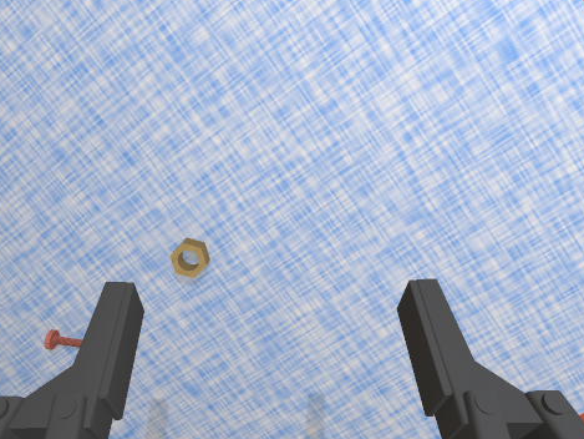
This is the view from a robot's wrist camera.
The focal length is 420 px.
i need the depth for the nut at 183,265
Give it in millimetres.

It's 245 mm away.

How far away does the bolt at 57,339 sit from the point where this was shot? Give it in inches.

Close to 10.1 in.

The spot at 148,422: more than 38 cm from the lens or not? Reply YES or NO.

NO

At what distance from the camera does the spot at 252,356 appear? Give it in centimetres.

About 26.6 cm from the camera.

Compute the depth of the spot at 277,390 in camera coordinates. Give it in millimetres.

Depth: 273 mm.

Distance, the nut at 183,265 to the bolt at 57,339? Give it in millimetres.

Best guess: 97 mm.

